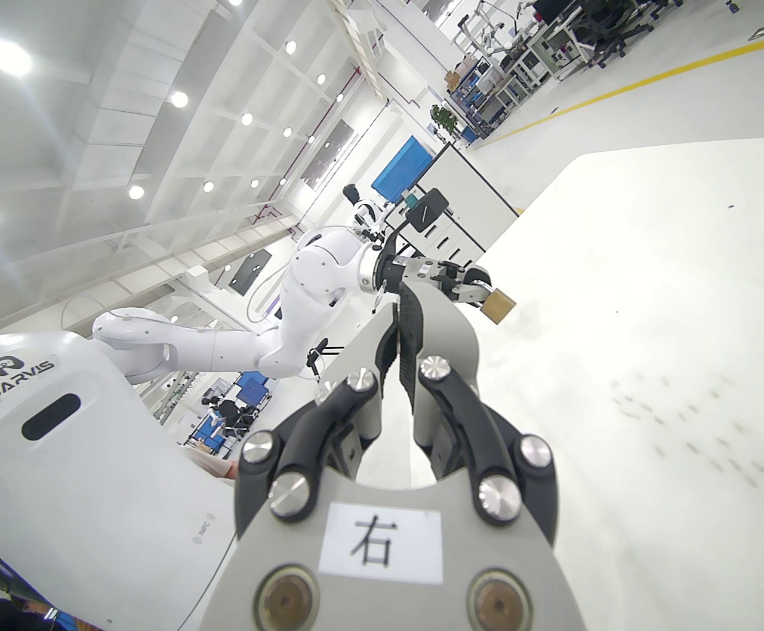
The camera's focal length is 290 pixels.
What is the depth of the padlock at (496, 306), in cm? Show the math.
Actual size ≈ 3.8 cm
Endpoints: (487, 317), (506, 295)
Apparent size = √((506 - 487)² + (317 - 295)²) = 29 px
Depth = focal length × actual size / apparent size = 290 × 3.8 / 29 = 38.0 cm
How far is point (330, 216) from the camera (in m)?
6.102
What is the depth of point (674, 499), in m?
0.167
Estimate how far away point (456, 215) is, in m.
2.122
